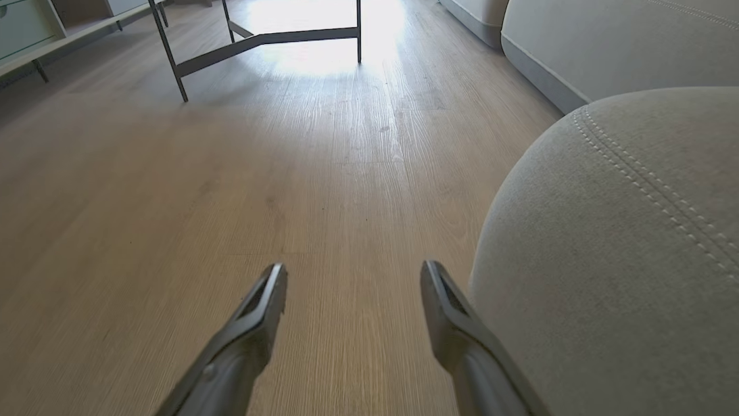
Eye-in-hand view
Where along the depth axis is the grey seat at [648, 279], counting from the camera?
Around 6.3 inches
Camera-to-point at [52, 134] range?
Around 38.2 inches
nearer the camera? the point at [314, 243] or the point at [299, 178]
The point at [314, 243]
